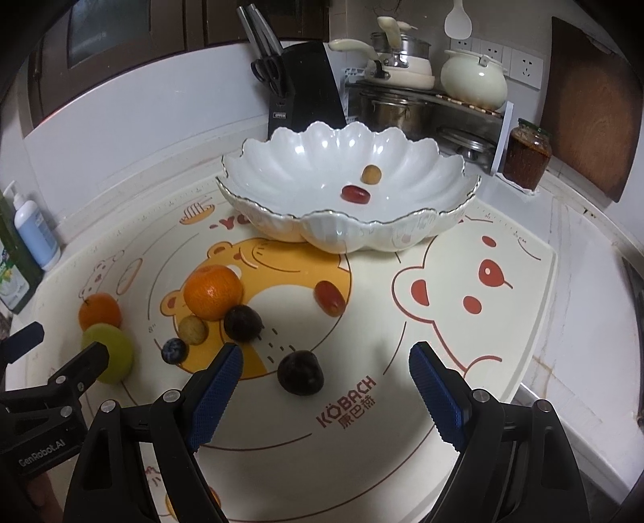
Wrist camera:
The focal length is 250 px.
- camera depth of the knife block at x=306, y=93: 380 millimetres
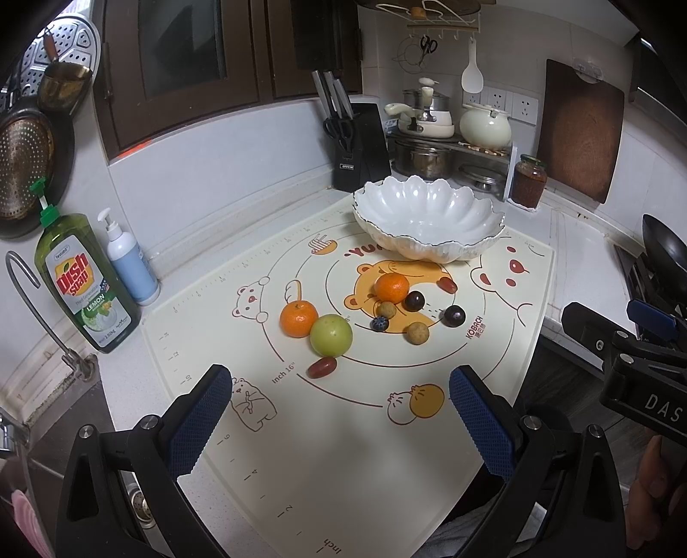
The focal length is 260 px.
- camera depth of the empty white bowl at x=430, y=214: 533 millimetres
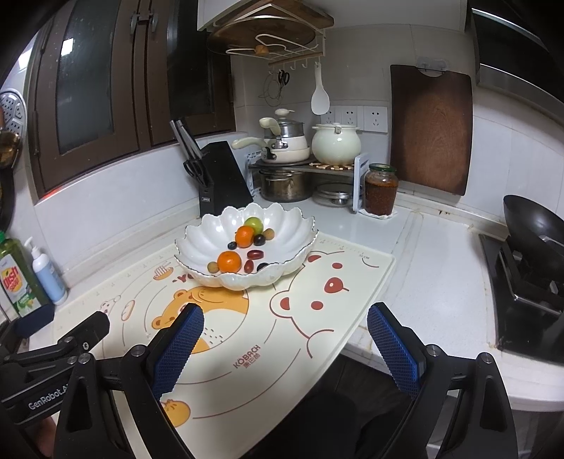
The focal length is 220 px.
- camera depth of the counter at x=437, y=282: 345 millimetres
